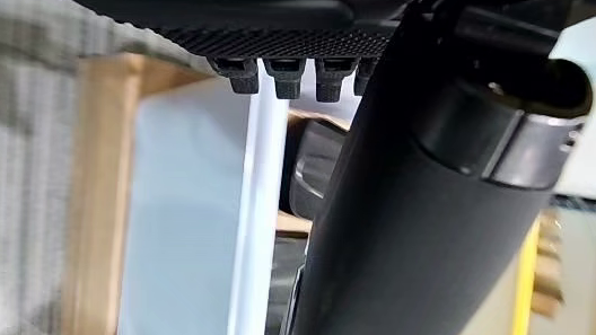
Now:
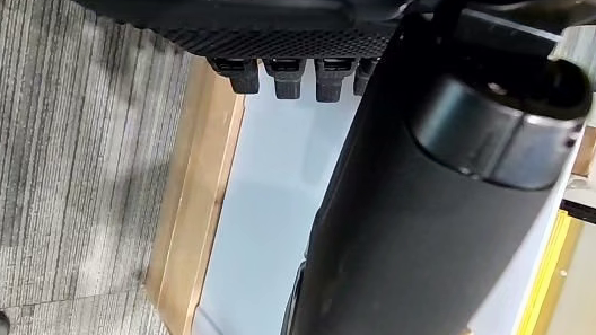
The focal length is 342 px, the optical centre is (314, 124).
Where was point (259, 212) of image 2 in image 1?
[160, 234]
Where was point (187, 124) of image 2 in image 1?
[81, 166]
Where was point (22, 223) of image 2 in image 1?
out of view
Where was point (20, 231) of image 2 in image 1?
out of view
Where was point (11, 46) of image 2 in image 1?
out of view
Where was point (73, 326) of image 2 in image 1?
out of view
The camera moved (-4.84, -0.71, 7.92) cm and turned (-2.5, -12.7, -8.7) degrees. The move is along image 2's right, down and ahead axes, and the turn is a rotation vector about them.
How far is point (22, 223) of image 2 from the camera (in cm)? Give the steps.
Same point in image 1: out of view, so can't triangulate
Estimated depth ≈ 49.0 cm
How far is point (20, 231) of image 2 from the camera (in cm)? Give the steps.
Same point in image 1: out of view, so can't triangulate
Estimated depth ≈ 49.1 cm
